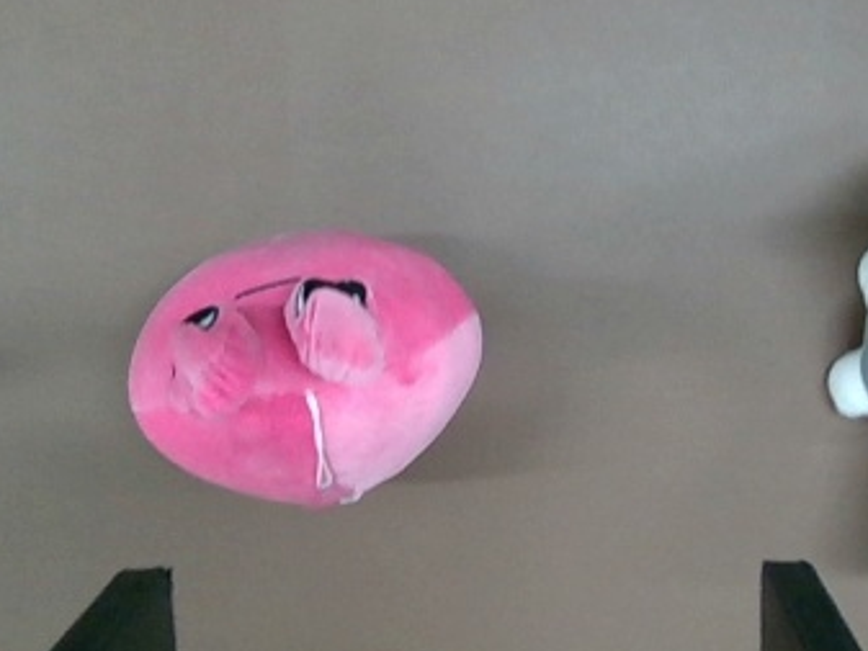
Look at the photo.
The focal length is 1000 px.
Could you tell me the width of the pink toy located at (307, 358)? Reply in plain English.
Somewhere near 16.6 cm.

I'd like the distance from the camera to the pink toy located at (307, 358). Reply in plain English.
Roughly 44.8 cm from the viewpoint.

